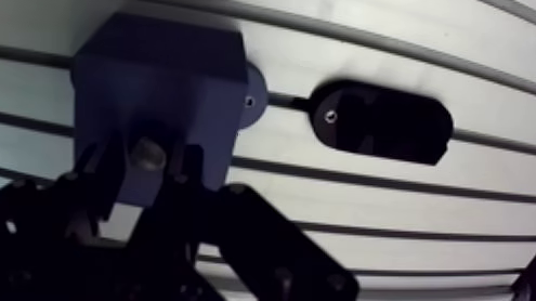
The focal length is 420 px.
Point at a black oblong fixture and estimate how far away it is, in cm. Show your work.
Pixel: (373, 120)
Endpoints: (374, 155), (385, 87)
Span in the image = sqrt((385 - 374)^2 + (155 - 87)^2) = 69 px
Real span ≈ 4.3 cm
Depth = focal length * real span / span in the image = 420 * 4.3 / 69 = 26.2 cm
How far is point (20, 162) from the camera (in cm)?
27.9
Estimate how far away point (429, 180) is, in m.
0.284
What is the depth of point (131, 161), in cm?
17.9
